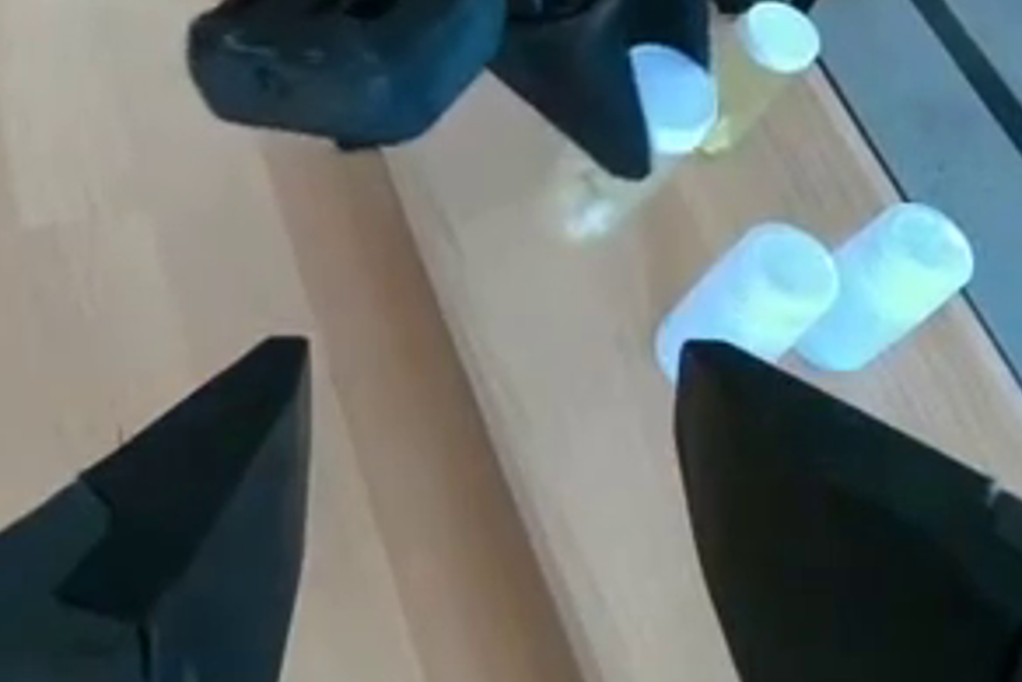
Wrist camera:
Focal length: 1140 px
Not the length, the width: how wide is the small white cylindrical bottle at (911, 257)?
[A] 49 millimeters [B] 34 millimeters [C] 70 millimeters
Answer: B
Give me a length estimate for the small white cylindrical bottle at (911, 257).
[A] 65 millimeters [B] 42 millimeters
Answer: A
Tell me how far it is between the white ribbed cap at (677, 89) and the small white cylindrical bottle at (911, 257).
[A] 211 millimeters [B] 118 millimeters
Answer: B
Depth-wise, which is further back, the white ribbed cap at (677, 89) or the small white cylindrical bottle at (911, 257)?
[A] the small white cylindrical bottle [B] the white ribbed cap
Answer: A
